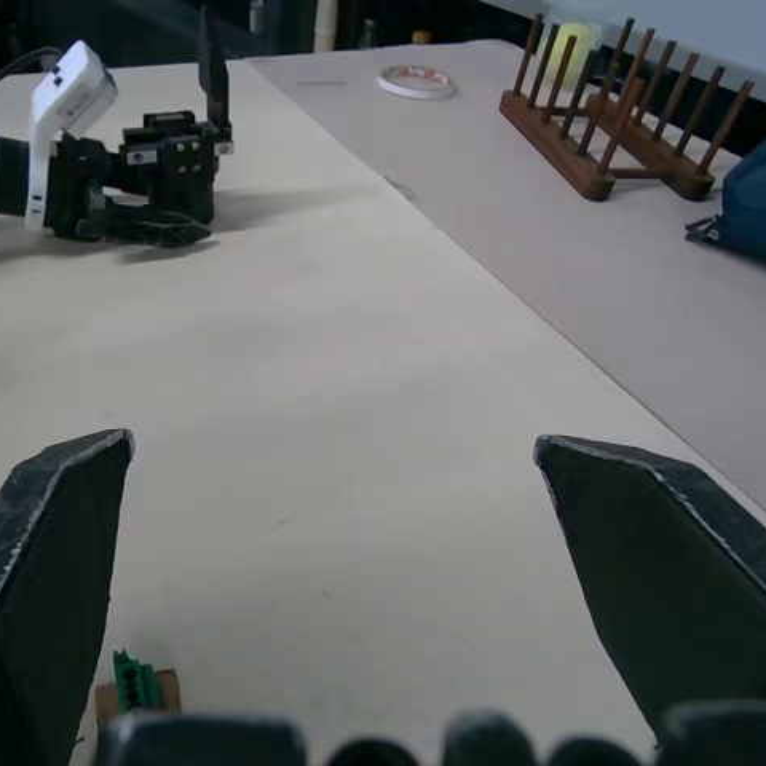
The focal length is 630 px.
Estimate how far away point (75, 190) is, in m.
0.401
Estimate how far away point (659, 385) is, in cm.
36.9
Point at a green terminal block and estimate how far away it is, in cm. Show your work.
Position in the image: (139, 693)
Edges: (115, 683), (156, 676)
Size in pixels = √((156 − 115)² + (683 − 676)²) = 42 px
True size ≈ 1.4 cm
Depth = focal length × true size / size in pixels = 630 × 1.4 / 42 = 21.0 cm
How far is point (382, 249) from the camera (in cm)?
45.1
